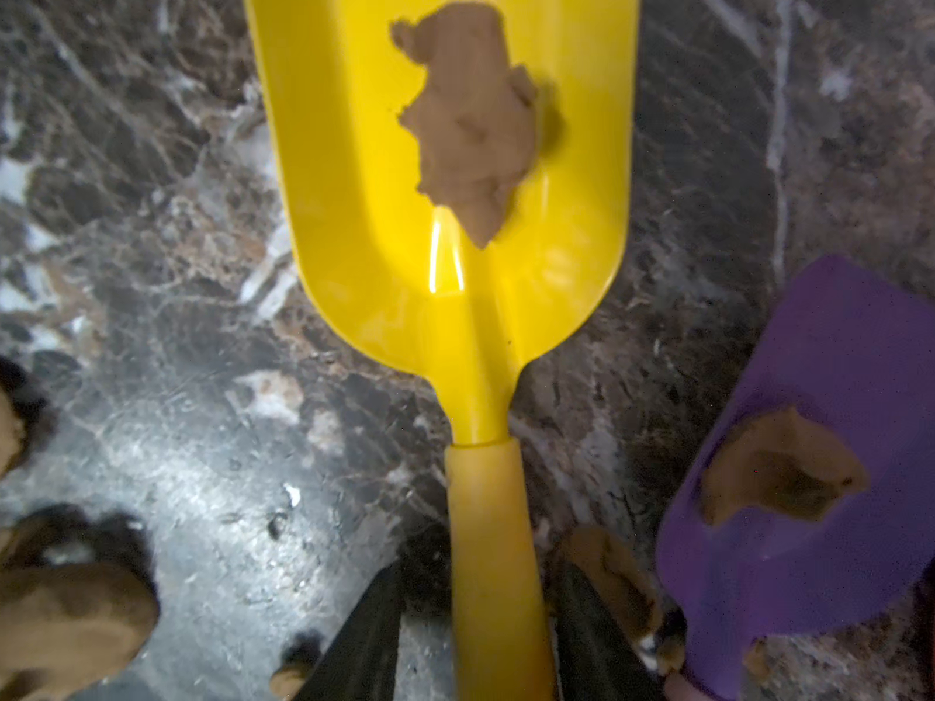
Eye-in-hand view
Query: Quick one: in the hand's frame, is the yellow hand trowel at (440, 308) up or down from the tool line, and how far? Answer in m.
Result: Up by 0.058 metres
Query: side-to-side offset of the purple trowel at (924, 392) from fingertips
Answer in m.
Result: Right by 0.102 metres
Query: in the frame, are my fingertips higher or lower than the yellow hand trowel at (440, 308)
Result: Lower
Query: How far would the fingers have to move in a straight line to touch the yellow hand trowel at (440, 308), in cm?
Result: About 6.2 centimetres
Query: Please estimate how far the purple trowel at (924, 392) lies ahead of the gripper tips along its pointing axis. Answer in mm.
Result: About 15 millimetres
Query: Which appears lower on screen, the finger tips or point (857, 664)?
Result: Point (857, 664)
